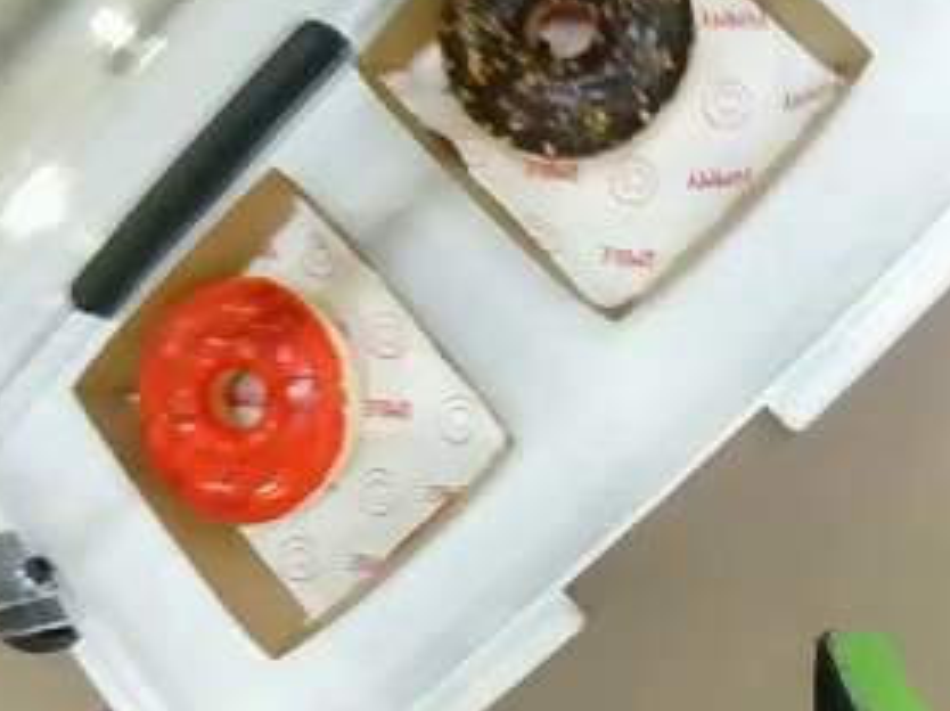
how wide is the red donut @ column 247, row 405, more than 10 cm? nope
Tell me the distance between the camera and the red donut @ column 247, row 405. 47.6 cm
